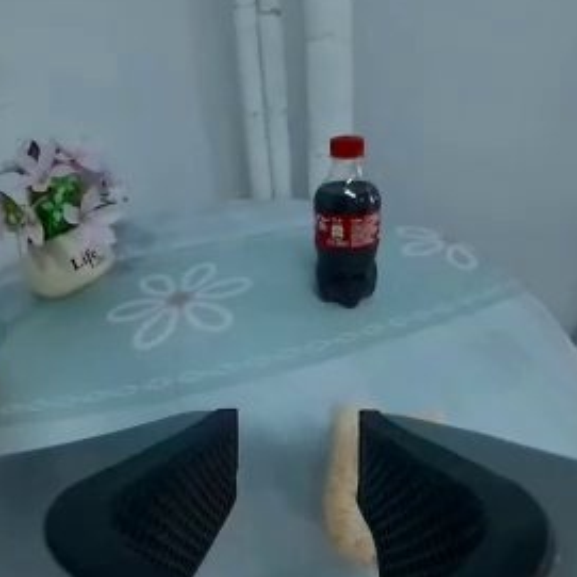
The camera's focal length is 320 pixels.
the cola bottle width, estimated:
5.4 cm
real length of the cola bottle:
15.6 cm
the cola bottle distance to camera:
26.8 cm
